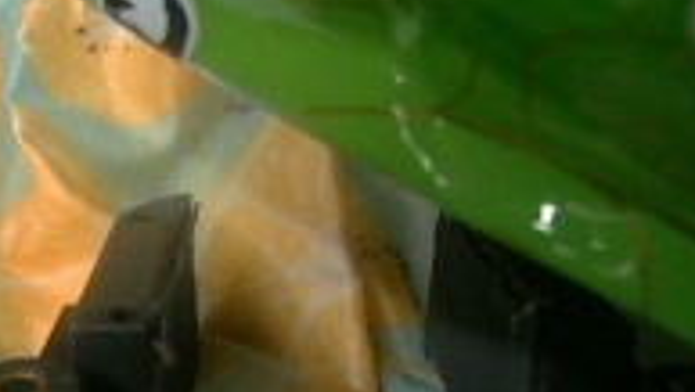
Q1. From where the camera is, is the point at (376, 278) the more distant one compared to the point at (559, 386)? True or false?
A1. True

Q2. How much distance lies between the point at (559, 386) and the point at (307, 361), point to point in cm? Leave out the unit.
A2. 3.5

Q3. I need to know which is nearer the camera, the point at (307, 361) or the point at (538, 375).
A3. point at (538, 375)

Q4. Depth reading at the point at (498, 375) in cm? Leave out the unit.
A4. 8.2

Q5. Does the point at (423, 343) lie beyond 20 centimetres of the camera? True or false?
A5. False

